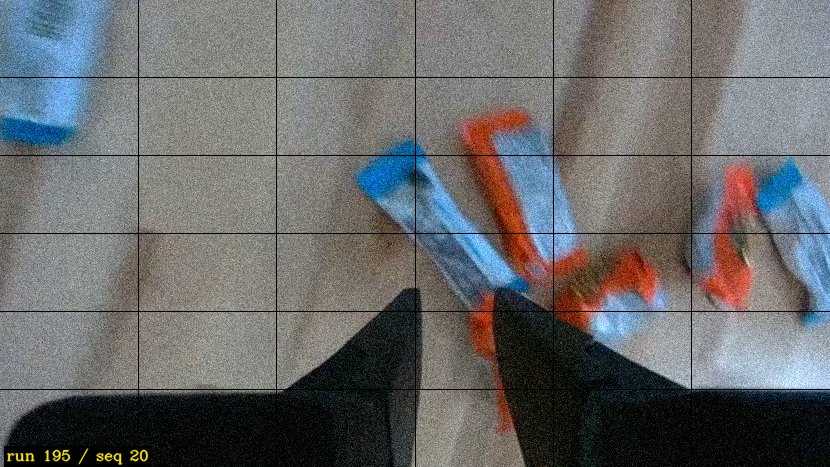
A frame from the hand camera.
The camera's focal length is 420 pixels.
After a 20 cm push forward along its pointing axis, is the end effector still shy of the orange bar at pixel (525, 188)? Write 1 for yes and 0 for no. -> 0
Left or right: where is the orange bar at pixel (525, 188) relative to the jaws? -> Right
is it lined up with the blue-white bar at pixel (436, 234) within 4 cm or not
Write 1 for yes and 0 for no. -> 1
